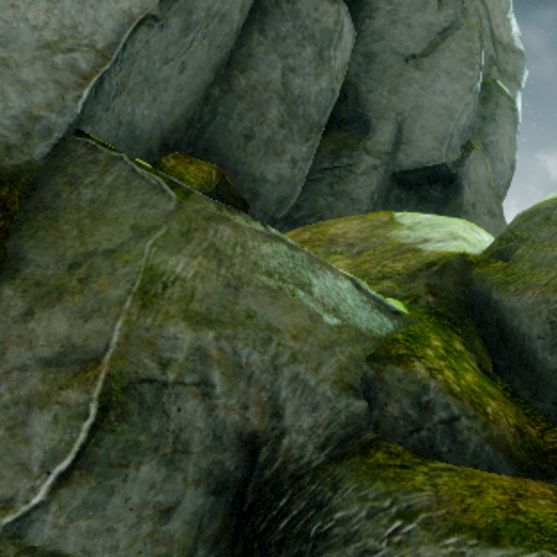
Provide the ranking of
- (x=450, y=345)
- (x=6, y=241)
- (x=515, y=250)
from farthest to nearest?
(x=515, y=250), (x=450, y=345), (x=6, y=241)

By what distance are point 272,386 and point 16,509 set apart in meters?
1.44

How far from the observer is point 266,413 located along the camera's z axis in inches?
136

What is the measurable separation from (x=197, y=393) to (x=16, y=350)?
3.26ft

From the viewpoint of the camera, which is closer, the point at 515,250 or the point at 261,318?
the point at 261,318

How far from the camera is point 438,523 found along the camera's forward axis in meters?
2.89

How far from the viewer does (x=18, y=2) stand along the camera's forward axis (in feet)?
14.4

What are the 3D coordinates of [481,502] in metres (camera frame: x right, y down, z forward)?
(1.06, 1.16, 2.97)

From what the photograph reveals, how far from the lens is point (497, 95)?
34.7 feet

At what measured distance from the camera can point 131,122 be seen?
17.9 feet

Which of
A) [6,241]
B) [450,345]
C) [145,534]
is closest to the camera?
[145,534]

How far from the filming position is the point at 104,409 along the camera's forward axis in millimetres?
2843

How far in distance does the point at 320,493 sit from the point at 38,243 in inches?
91.8

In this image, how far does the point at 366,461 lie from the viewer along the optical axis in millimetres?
3385

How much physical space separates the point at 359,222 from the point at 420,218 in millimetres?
771

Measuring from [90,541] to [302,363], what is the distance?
4.79 ft

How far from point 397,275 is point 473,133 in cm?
606

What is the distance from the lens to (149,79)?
5.36m

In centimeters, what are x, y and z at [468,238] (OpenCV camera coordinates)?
(203, -44, 598)

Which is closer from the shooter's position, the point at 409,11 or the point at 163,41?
the point at 163,41

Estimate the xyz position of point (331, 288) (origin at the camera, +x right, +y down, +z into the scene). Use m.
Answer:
(0.37, 0.06, 3.94)

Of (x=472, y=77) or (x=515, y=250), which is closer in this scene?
(x=515, y=250)

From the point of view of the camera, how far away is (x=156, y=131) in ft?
19.8
